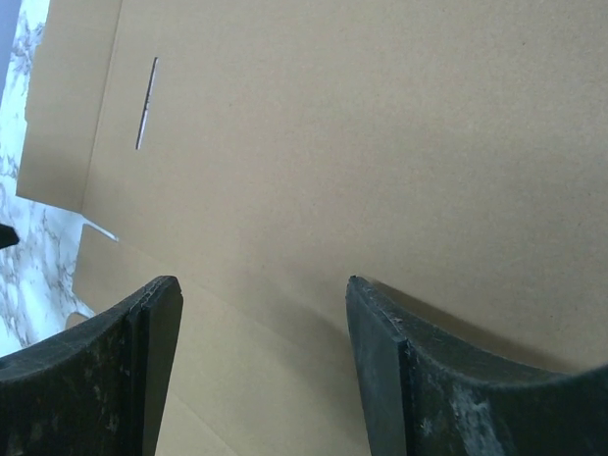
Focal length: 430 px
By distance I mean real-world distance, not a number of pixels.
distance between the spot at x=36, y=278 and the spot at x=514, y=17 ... 41.3 centimetres
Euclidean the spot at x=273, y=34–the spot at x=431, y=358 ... 17.1 centimetres
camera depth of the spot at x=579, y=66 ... 11.9 centimetres
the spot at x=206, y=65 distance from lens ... 23.2 centimetres
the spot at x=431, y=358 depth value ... 7.7 centimetres
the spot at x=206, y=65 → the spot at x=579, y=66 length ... 17.7 centimetres
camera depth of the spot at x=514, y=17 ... 13.1 centimetres
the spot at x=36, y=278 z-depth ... 37.9 centimetres
